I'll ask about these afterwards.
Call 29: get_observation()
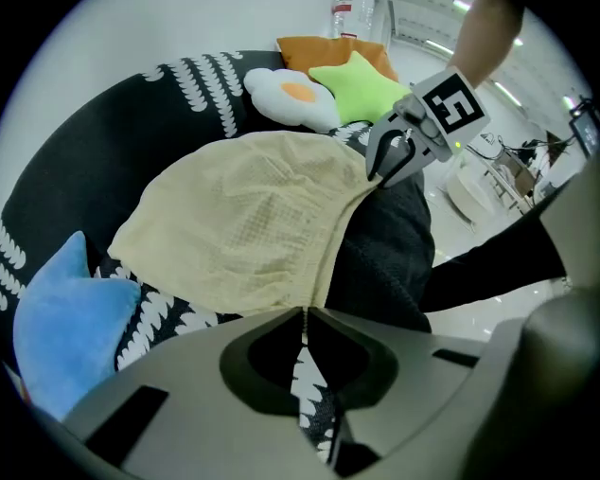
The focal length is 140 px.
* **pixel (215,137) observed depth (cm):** 31
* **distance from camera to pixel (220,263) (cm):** 15
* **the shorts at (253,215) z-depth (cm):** 17
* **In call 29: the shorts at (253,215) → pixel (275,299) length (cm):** 10
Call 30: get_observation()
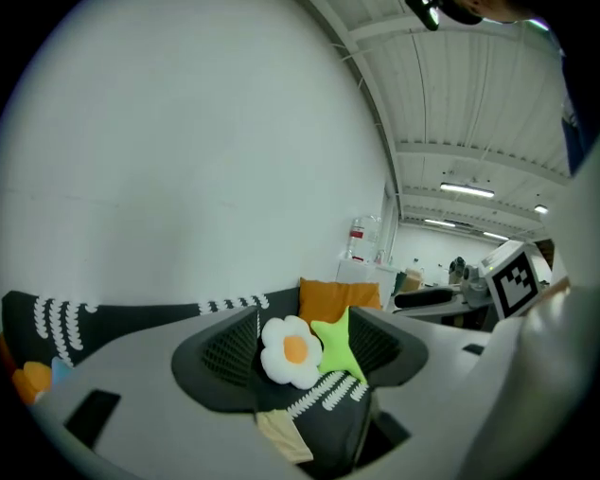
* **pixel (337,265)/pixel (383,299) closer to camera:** pixel (337,265)
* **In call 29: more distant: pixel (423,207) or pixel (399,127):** pixel (423,207)
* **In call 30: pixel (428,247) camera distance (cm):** 444
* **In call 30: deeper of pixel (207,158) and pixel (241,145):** pixel (241,145)
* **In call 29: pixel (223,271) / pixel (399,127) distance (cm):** 30
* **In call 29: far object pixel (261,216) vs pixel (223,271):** pixel (261,216)
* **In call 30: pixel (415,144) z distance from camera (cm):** 167
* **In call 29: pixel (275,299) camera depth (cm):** 14
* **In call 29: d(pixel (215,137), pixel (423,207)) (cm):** 55
